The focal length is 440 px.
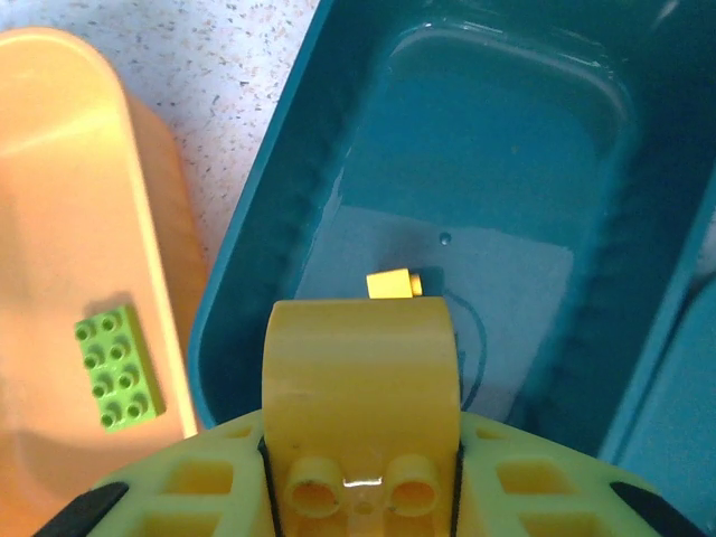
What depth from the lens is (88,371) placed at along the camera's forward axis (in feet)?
0.789

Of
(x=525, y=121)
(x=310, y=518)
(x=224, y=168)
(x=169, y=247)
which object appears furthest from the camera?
(x=224, y=168)

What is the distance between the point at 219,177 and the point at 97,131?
7.8 centimetres

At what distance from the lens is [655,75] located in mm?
195

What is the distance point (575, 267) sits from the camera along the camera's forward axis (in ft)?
0.712

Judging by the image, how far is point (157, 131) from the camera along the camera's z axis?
0.223m

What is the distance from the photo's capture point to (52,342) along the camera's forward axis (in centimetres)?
25.2

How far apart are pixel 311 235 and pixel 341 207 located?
0.072 feet

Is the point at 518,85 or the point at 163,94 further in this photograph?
the point at 163,94

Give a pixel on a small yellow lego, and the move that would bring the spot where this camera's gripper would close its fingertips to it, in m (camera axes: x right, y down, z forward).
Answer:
(394,284), offset (0.014, -0.029, 0.106)

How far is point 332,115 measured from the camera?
21.2 cm

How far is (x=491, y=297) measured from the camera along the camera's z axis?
0.730 ft

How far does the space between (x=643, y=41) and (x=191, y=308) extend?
0.771 feet

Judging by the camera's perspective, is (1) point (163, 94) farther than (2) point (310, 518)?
Yes

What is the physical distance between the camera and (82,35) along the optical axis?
0.262 meters

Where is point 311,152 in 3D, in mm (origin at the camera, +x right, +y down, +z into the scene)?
(-23, -57, 207)

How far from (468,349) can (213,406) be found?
0.408 ft

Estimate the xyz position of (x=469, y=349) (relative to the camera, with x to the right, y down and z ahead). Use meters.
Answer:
(0.056, 0.039, 0.223)
